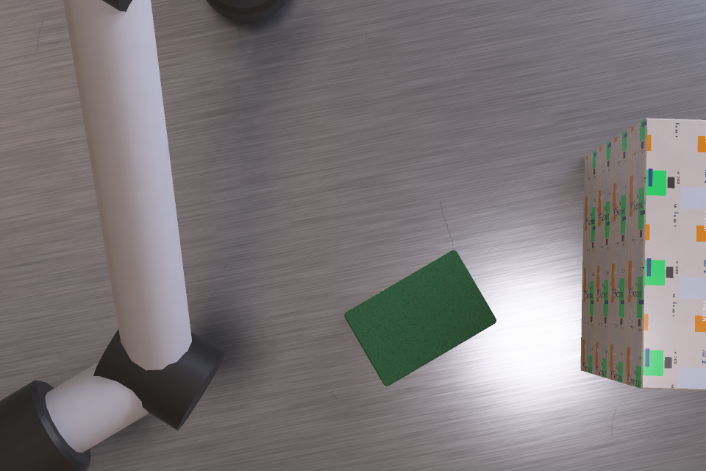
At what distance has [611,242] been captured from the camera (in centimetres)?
88.7

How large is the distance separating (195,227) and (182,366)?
0.220m

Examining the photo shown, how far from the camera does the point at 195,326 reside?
0.997 metres

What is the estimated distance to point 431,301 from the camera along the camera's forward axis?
0.959m

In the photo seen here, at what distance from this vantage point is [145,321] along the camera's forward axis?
30.40 inches

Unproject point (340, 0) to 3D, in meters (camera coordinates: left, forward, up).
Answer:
(0.010, 1.010, 0.181)

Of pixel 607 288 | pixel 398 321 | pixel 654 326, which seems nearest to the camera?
pixel 654 326

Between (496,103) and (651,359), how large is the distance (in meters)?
0.291

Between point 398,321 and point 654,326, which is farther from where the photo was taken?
point 398,321

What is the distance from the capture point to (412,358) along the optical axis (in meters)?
0.957

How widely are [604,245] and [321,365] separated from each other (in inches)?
9.21

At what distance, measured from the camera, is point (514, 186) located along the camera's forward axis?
3.287 feet

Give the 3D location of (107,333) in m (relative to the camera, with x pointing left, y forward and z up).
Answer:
(0.187, 0.997, -0.075)

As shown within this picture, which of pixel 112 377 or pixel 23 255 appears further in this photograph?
pixel 23 255

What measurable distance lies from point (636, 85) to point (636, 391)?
23.3cm

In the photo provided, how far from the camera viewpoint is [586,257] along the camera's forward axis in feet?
3.221

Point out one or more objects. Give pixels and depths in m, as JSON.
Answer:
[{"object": "sponge", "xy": [420, 318], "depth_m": 0.959}]

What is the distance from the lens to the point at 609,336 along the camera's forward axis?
0.885 metres
